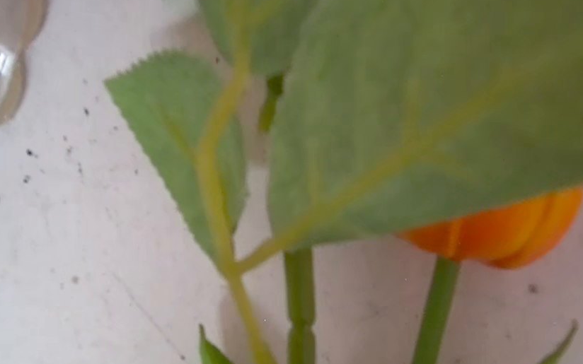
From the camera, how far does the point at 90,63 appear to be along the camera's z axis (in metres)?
0.123

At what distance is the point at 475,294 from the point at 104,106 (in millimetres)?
96

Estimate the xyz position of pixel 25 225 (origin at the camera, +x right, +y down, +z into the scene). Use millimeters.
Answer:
(-68, 11, 124)

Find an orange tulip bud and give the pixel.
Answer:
(499, 230)

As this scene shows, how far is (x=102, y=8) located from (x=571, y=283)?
121 mm

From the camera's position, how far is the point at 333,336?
10.4 cm

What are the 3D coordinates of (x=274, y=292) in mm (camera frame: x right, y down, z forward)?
(-4, 24, 108)

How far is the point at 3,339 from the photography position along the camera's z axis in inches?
4.84

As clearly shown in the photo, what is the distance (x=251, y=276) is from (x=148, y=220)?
0.094 feet

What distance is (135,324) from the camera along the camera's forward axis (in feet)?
0.378

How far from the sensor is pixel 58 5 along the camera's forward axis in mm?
126

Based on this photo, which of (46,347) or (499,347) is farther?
(46,347)

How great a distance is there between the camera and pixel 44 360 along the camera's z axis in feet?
0.393

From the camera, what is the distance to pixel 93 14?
12.4 centimetres

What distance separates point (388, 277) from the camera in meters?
0.103

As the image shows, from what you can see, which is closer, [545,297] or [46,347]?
[545,297]
